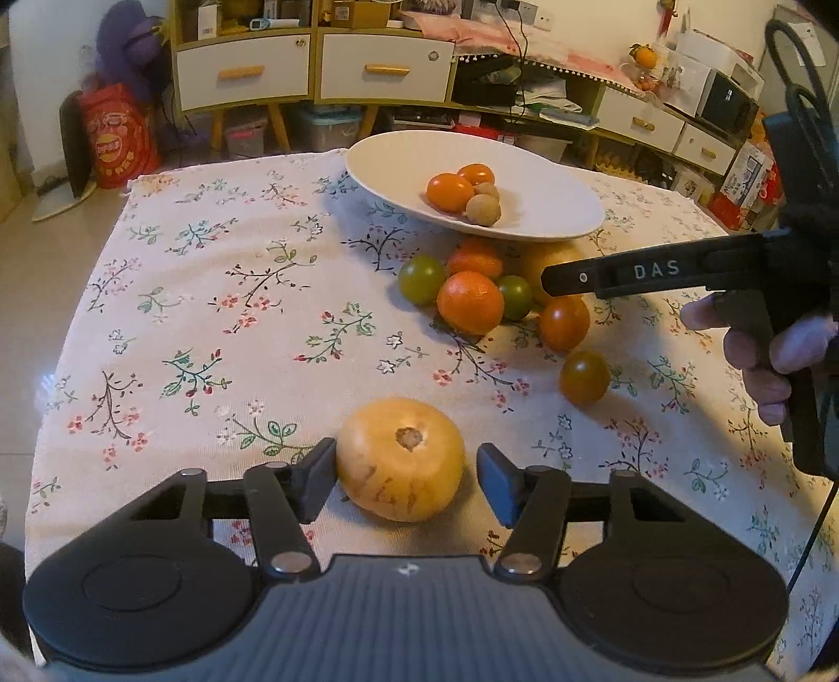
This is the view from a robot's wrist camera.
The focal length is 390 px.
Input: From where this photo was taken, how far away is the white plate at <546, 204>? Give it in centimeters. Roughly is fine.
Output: 30 cm
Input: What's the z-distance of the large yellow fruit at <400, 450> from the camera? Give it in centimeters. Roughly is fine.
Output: 13 cm
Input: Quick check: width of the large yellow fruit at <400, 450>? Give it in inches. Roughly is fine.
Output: 2 in
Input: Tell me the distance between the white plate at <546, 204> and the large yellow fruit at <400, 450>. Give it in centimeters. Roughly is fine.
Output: 27 cm
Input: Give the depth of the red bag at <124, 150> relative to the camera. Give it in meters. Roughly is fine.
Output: 0.81 m
